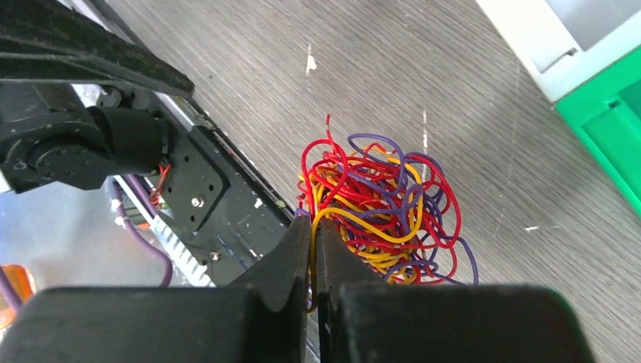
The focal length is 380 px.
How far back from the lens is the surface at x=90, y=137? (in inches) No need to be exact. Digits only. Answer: 11
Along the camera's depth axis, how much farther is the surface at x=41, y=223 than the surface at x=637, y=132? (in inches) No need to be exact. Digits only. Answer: 14
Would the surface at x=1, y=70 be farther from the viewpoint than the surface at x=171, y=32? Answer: No
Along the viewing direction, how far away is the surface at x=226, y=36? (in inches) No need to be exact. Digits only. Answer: 13
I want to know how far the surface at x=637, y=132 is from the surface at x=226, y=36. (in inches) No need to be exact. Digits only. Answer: 12
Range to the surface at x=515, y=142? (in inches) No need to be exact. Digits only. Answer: 9
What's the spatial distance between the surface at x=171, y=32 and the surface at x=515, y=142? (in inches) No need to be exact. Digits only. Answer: 13
